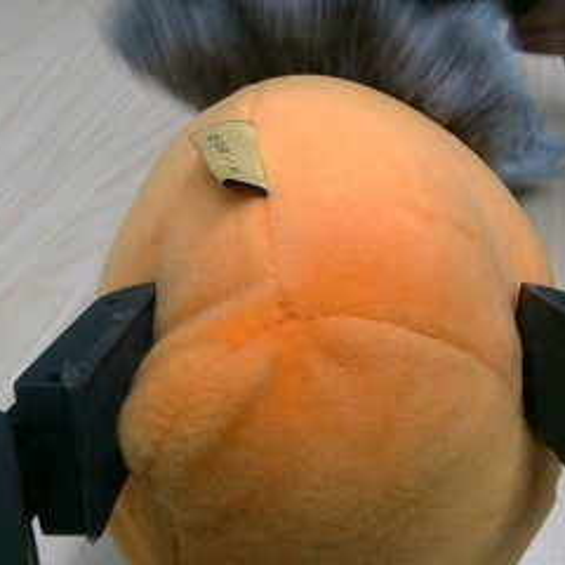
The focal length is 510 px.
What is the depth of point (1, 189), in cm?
26.7
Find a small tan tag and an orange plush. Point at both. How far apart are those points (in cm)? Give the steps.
Small tan tag: pixel (224, 142), depth ≈ 8.7 cm
Orange plush: pixel (330, 443), depth ≈ 7.0 cm
Gap across the image ≈ 4.9 cm
Depth gap = 8.7 − 7.0 = 1.7 cm
Distance = √(gap across the image² + depth gap²) = √(4.9² + 1.7²) = 5.2 cm
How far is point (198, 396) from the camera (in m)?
0.069
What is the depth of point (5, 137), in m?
0.300
